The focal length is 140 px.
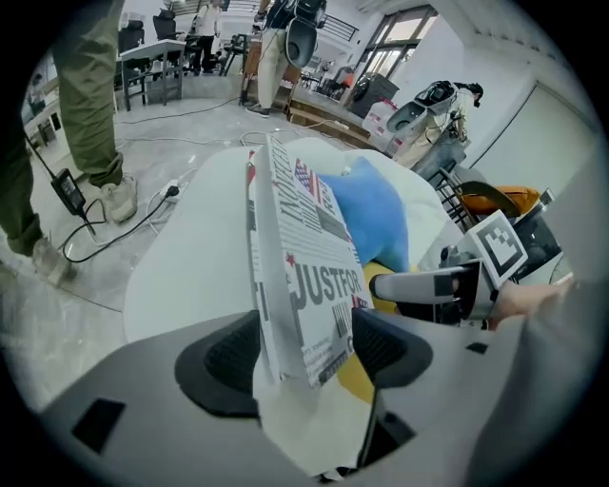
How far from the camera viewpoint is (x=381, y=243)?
0.263 metres

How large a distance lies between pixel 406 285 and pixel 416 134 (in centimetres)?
174.6

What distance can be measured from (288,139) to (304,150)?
803 millimetres

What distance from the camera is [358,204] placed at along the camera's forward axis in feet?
0.843

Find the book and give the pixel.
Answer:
(305,256)

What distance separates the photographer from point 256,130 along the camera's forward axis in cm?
84.3

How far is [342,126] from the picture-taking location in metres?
1.396

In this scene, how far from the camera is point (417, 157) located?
112.4cm

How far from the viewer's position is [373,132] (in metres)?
1.442

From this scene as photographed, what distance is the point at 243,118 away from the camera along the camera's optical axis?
915 mm

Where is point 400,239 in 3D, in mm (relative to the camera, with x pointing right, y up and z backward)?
(207, 6, -278)

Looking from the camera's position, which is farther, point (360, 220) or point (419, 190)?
point (419, 190)

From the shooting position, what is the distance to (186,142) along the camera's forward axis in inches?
22.03

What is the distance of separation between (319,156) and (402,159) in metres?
1.489

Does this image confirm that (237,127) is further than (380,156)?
Yes

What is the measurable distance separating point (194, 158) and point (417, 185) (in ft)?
3.067

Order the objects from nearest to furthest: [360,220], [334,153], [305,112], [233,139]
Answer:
1. [360,220]
2. [334,153]
3. [233,139]
4. [305,112]

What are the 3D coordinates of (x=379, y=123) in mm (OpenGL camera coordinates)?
(918, 1459, -1346)
